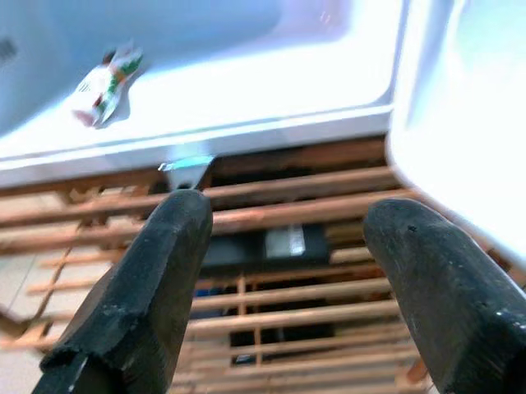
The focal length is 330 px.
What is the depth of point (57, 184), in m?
0.296
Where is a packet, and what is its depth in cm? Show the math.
Location: (104, 82)
Edge pixels: (90, 71), (121, 94)
Apparent size = sqrt((121 - 90)^2 + (94 - 71)^2) = 39 px
Physical size ≈ 3.6 cm
Distance = focal length * physical size / apparent size = 330 * 3.6 / 39 = 30.5 cm
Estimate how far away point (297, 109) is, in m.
0.257
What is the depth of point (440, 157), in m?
0.143
